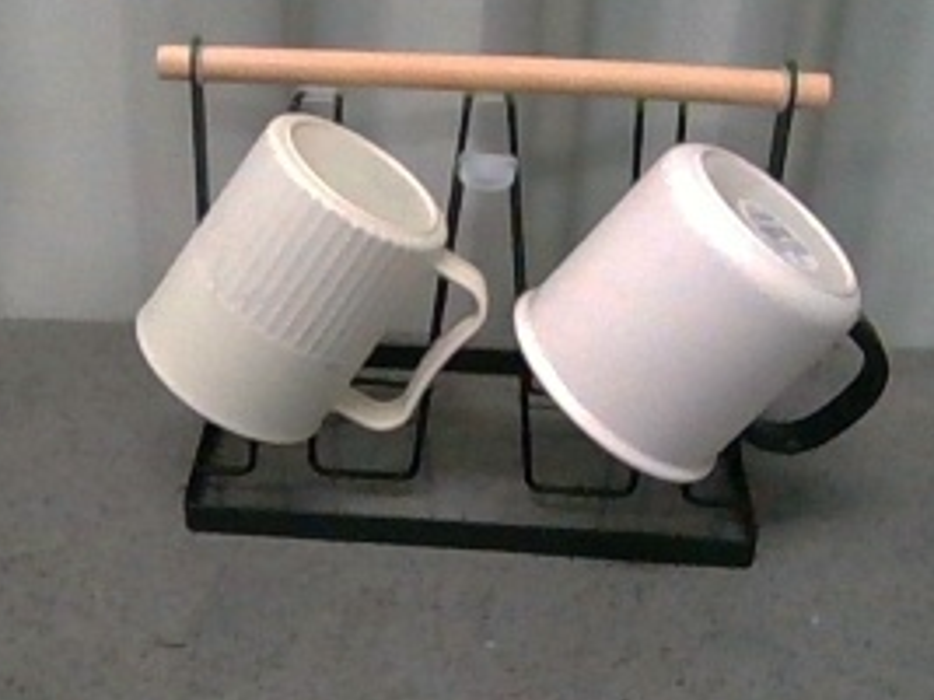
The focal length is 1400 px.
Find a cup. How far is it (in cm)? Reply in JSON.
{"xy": [285, 288], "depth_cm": 47.9}
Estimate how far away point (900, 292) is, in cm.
69.5
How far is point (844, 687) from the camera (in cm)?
48.5
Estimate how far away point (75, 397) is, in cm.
64.6
